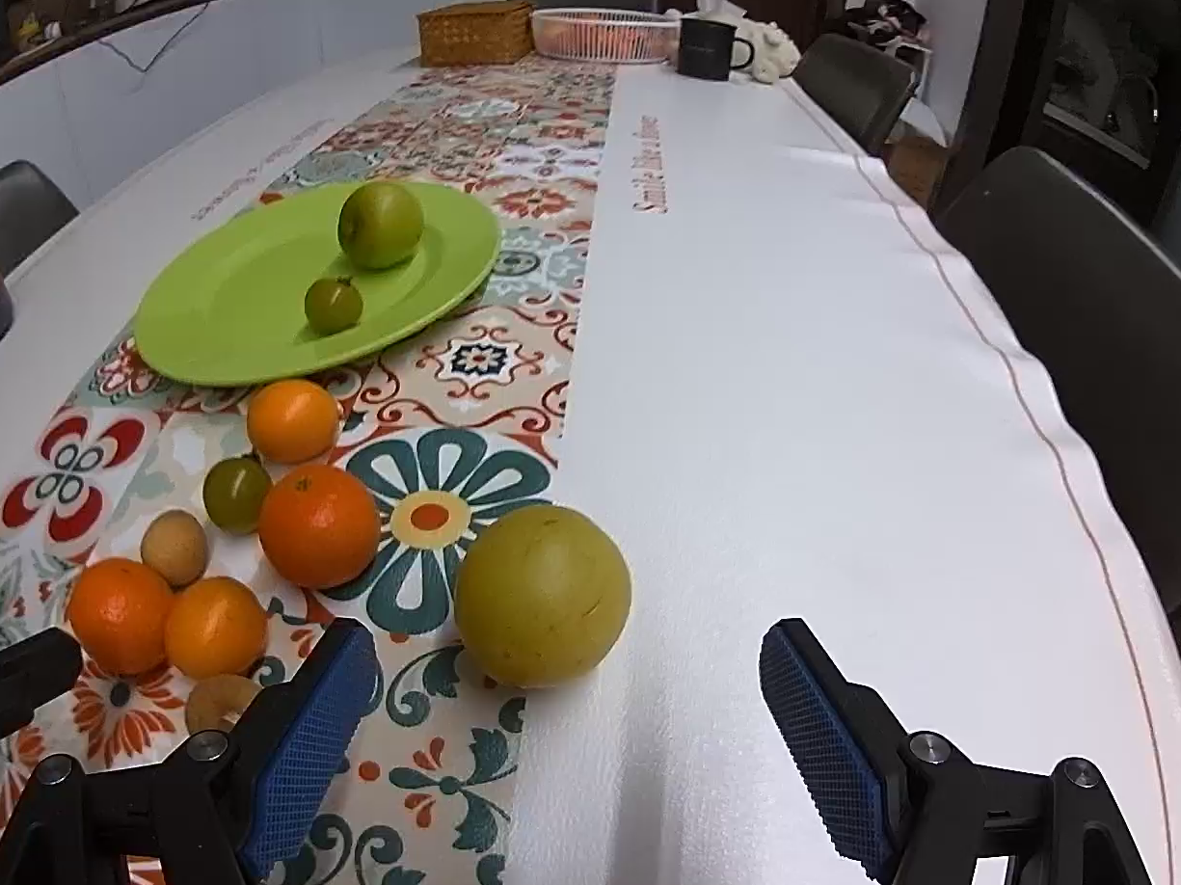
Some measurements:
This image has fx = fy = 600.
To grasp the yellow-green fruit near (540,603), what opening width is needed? Roughly 47 millimetres.
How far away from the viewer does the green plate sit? Roughly 293 millimetres.
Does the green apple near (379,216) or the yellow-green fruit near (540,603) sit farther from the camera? The green apple is deeper.
